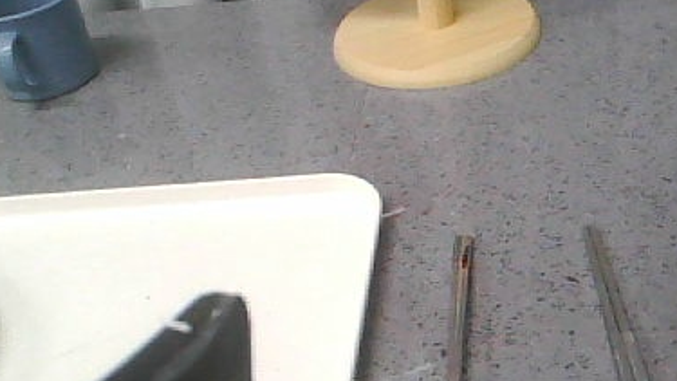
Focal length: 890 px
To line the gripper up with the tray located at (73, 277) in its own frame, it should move 20.2 cm left and 16.8 cm down.
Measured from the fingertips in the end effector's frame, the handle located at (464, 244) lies 0.4 cm left, 15.0 cm down and 29.5 cm forward.
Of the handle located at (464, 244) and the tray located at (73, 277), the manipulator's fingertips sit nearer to the handle.
